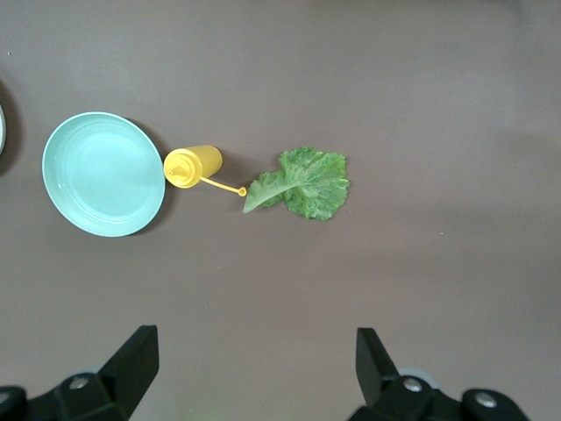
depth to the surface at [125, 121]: 20.1 inches
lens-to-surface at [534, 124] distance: 20.3 inches
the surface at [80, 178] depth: 21.8 inches
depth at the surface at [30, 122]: 21.4 inches
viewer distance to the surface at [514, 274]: 22.6 inches
